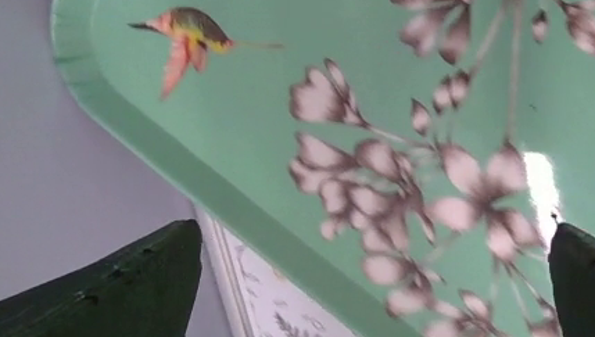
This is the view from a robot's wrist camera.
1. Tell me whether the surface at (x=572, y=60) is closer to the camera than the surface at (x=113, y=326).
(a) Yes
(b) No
b
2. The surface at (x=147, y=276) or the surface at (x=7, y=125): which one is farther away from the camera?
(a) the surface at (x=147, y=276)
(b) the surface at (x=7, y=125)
b
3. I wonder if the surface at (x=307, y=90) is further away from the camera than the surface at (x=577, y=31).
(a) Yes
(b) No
a
